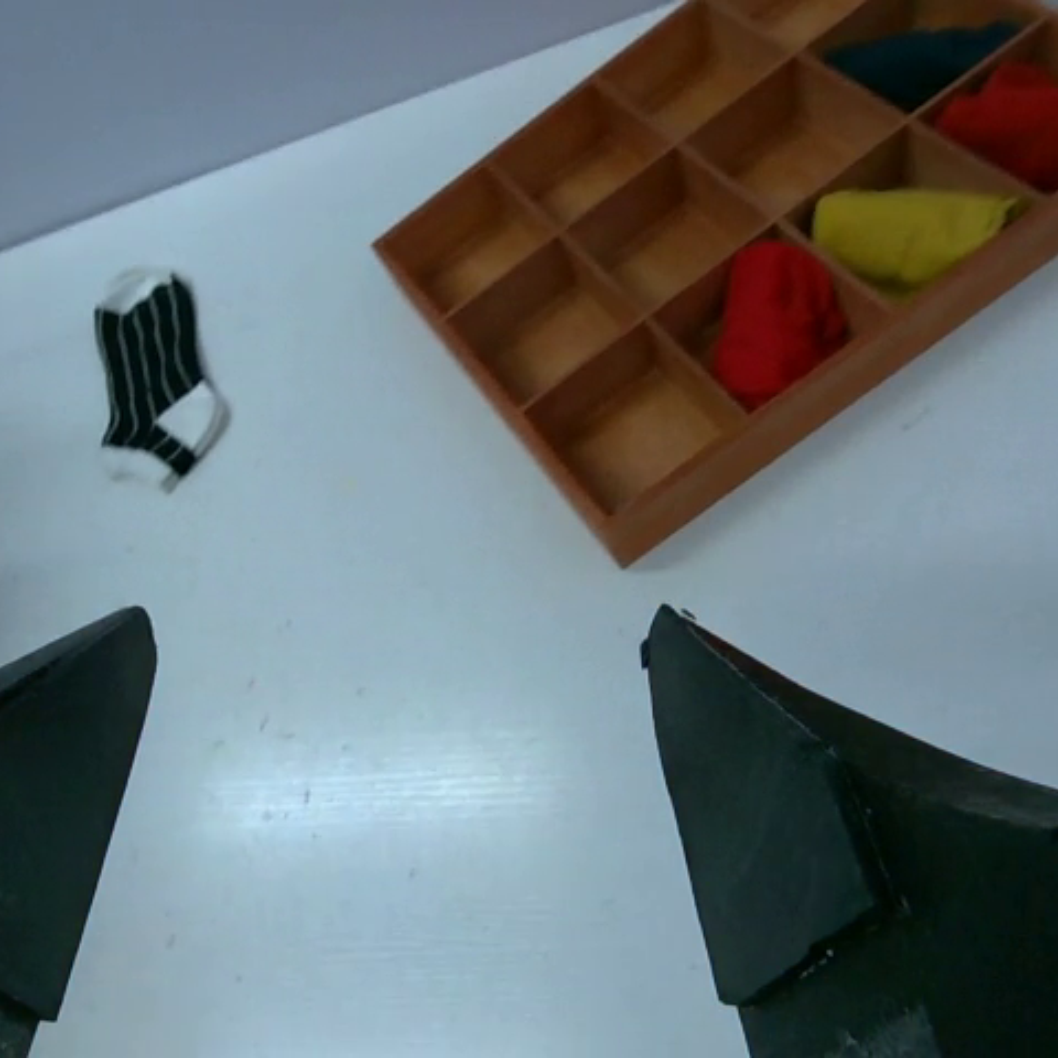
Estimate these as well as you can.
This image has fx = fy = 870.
If the image were rotated 90 degrees counterclockwise, would the red fabric sock at column 785, row 320 be above or below the striped sock at column 168, row 408?
above
In photo terms, if a rope tied to the red fabric sock at column 785, row 320 is pulled rightwards, does the red fabric sock at column 785, row 320 move toward the centre or away from the centre?
away from the centre
Would a stick that only spans the distance from the camera to the striped sock at column 168, row 408 be long enough to touch the red fabric sock at column 785, row 320 from the camera?
yes
Suppose the striped sock at column 168, row 408 and the red fabric sock at column 785, row 320 traded spots. Would the striped sock at column 168, row 408 then be farther from the camera than the red fabric sock at column 785, row 320?
no
